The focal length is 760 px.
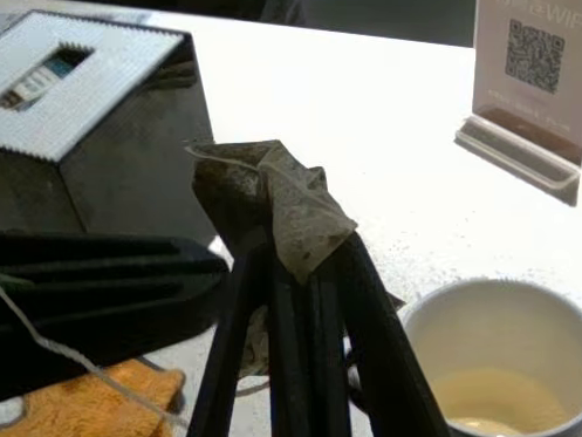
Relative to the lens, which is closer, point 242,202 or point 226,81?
point 242,202

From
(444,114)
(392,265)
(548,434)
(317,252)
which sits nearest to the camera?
(317,252)

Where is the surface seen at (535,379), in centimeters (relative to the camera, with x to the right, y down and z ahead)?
(11.3, 7.5, 35.3)

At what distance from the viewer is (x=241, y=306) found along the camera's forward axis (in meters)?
0.110

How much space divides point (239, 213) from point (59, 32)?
1.358 feet

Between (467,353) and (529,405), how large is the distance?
0.037 meters

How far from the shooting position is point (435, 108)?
0.618m

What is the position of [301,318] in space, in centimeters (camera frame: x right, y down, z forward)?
(0.1, 1.4, 10.4)

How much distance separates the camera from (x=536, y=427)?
0.351 meters

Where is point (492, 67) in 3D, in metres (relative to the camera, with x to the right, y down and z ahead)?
(0.143, -0.108, 0.559)

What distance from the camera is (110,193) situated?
0.431 meters

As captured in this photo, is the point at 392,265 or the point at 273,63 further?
the point at 273,63

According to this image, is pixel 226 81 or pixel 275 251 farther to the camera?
pixel 226 81

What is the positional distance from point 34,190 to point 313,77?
0.326m

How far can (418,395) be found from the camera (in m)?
0.090

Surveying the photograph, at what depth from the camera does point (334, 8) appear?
1765 millimetres

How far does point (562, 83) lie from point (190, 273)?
0.413 m

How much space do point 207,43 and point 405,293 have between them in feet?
1.227

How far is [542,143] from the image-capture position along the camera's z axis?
1.824ft

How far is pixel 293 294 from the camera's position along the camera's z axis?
0.347 feet

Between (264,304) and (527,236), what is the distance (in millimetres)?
425

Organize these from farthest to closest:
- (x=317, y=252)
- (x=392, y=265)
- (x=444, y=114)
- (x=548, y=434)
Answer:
(x=444, y=114) > (x=392, y=265) > (x=548, y=434) > (x=317, y=252)

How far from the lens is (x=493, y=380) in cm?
36.3
